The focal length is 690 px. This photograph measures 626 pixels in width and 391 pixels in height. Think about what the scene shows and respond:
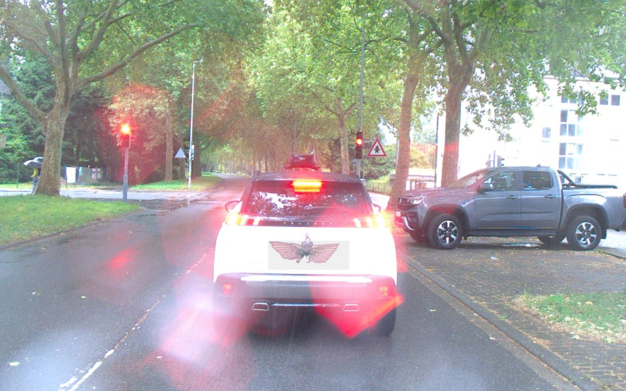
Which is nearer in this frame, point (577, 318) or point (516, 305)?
point (577, 318)

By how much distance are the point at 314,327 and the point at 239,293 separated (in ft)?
2.38

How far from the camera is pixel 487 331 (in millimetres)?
6206

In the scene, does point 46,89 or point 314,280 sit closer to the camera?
point 314,280

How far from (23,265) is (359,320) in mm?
6954

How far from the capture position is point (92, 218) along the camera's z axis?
19.7 metres

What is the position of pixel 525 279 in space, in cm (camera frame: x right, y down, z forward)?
(328, 123, 1063)

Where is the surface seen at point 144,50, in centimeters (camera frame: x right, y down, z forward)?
(-751, -617, 3055)

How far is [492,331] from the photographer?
615cm

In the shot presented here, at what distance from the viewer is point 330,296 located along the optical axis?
6.18 m

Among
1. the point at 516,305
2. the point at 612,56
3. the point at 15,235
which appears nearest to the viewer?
the point at 516,305

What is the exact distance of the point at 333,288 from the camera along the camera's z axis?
6.15 m

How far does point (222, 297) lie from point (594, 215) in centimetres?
1205

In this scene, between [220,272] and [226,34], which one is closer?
[220,272]

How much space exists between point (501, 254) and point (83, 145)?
62823 millimetres

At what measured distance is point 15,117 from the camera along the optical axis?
2143 inches

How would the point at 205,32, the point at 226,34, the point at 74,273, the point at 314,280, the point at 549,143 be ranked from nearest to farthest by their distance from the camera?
the point at 314,280 < the point at 74,273 < the point at 205,32 < the point at 226,34 < the point at 549,143

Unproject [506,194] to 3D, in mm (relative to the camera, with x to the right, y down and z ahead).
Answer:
(4329, -22, 15372)

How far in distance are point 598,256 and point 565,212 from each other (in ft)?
5.09

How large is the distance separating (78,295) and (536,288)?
6052 millimetres

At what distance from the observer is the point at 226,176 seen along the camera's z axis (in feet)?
20.6

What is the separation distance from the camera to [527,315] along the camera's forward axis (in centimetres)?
761

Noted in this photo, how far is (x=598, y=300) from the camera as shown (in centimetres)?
809
